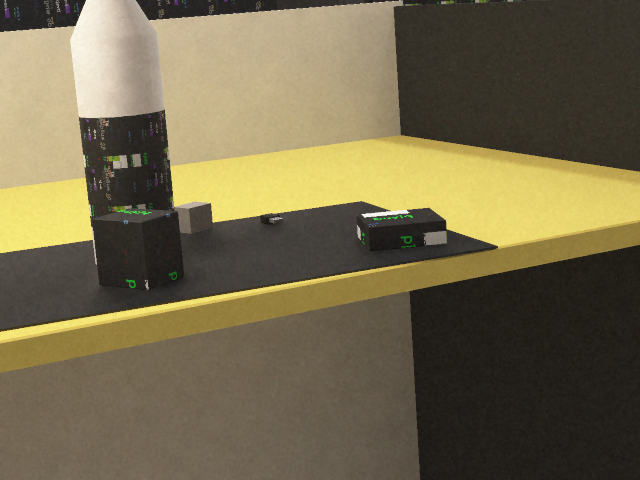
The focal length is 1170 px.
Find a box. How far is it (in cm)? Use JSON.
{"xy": [401, 229], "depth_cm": 119.7}
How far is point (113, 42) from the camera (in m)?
1.154
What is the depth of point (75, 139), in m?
1.858
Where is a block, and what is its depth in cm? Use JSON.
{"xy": [194, 217], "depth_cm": 135.5}
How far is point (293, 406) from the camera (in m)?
2.110
